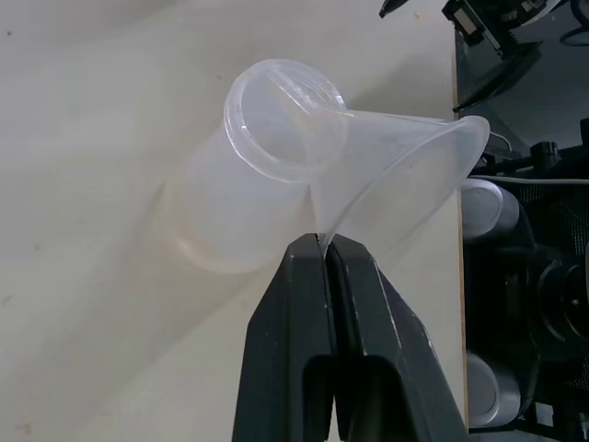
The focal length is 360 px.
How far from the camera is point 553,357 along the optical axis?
44.1 centimetres

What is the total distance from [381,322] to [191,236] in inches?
7.49

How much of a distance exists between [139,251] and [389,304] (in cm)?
19.3

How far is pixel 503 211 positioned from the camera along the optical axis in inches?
20.47

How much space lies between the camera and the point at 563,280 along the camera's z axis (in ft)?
1.398

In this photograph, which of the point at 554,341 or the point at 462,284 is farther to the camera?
the point at 554,341

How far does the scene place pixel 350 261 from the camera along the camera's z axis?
2.92 inches

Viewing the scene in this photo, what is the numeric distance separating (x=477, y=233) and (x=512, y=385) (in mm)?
197

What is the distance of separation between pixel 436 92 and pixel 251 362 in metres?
0.351

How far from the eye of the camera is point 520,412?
44.0 centimetres

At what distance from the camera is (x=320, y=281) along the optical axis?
70 millimetres

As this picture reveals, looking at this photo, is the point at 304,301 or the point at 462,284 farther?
the point at 462,284

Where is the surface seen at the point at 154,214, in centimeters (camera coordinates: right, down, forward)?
(-8.8, -0.5, 23.1)

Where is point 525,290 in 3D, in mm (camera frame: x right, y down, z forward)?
(293, 87, 449)

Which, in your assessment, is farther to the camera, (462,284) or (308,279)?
(462,284)

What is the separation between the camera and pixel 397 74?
0.330 meters

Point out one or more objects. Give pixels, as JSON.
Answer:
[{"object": "funnel", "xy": [396, 175]}]

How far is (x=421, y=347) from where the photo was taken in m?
0.061
